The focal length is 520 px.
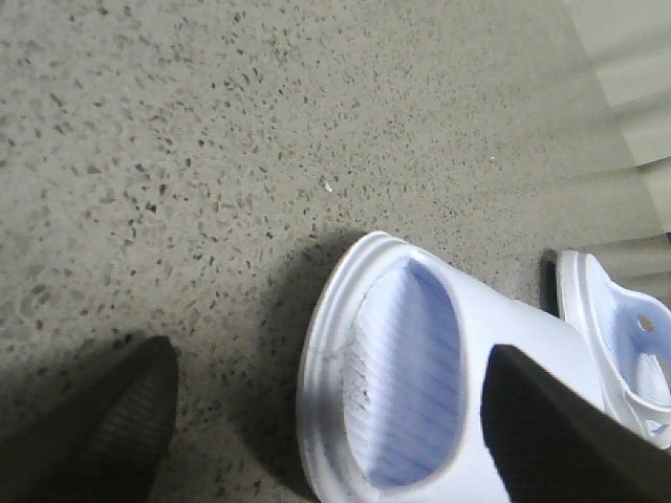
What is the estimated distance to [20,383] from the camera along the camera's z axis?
10.7 cm

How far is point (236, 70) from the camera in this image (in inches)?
6.67

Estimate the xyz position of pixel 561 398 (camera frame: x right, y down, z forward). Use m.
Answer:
(0.039, 0.029, 0.090)

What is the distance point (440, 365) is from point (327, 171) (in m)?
0.081

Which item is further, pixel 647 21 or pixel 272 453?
pixel 647 21

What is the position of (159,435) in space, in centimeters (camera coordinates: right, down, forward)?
(-3.5, 4.0, 10.2)

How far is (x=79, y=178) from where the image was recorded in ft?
0.406

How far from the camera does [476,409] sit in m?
0.156

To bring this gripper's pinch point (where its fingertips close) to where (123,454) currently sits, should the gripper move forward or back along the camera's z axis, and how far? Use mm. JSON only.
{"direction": "back", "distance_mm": 30}

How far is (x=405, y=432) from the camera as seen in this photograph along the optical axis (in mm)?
164

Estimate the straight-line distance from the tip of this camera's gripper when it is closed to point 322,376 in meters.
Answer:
0.020

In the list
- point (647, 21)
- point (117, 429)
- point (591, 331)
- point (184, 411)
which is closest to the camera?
point (117, 429)

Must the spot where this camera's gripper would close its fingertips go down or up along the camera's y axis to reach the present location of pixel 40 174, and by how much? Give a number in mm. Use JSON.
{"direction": "up", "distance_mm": 46}

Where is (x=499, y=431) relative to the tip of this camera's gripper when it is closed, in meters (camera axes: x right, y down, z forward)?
(0.034, 0.008, -0.010)

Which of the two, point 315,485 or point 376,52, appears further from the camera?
point 376,52

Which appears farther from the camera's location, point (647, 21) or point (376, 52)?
point (647, 21)

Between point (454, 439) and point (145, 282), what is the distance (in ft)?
0.324

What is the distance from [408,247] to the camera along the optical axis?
0.611ft

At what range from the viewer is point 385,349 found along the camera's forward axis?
179 mm

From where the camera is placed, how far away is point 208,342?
0.469 ft

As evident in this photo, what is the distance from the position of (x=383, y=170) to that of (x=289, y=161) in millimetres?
59

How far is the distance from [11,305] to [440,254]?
0.188 metres

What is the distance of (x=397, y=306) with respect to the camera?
0.186 metres

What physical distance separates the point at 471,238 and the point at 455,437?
14.6 cm

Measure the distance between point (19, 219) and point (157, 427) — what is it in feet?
0.177

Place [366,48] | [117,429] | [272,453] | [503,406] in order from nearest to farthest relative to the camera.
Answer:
1. [117,429]
2. [503,406]
3. [272,453]
4. [366,48]

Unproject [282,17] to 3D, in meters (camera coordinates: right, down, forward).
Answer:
(-0.020, -0.079, 0.192)
